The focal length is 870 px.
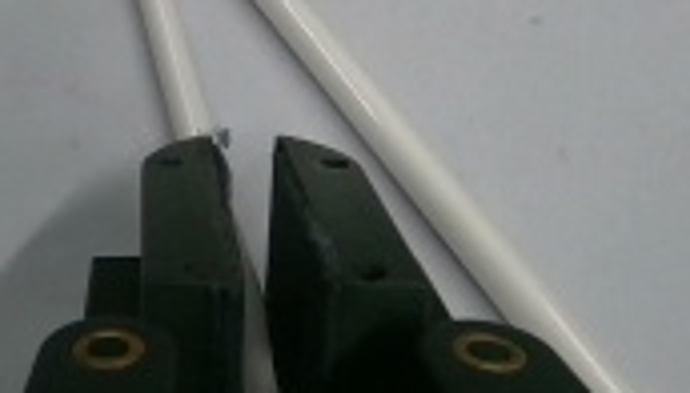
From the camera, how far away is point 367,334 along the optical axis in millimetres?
76

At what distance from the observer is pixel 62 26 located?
12.0 cm

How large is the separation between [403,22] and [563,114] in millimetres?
27

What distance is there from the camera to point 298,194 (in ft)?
0.287

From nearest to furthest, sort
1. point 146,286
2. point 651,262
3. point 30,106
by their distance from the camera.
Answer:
point 146,286
point 30,106
point 651,262

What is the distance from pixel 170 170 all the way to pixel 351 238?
0.021 meters

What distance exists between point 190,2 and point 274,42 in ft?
0.046

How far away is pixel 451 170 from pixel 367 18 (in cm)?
2.6

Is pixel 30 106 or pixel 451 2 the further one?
pixel 451 2

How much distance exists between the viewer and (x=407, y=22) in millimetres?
136

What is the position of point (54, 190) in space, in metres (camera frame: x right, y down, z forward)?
(-0.039, -0.001, 0.112)

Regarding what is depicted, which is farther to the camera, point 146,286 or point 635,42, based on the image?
point 635,42

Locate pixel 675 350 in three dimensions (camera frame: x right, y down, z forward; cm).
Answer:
(4.4, 2.1, 13.2)

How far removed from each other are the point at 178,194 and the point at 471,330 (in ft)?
0.100

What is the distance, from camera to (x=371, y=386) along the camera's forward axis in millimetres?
77

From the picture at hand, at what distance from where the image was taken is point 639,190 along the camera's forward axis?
0.453 ft

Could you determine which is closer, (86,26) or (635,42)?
(86,26)

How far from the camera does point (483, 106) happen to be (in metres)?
0.135

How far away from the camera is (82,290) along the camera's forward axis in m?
0.110

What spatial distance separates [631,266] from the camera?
0.439 ft

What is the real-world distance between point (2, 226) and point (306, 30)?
53 mm

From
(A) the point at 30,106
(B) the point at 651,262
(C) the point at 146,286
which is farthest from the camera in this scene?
(B) the point at 651,262

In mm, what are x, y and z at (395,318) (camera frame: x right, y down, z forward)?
(4, 10, 76)
